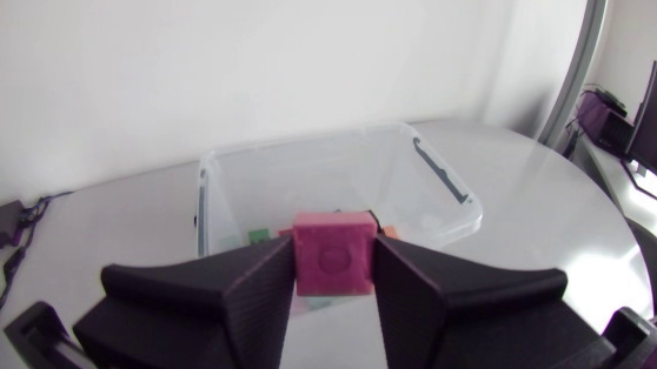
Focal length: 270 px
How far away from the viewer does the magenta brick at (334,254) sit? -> 10.2 cm
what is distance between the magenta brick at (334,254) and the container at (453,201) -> 23.9 cm
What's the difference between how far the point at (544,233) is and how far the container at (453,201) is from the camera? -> 14.3 cm
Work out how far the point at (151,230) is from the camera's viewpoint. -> 40.7 cm
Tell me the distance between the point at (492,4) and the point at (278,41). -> 62.3 cm
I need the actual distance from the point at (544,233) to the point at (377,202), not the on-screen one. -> 39.6 cm
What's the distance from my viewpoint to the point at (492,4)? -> 52.7 cm
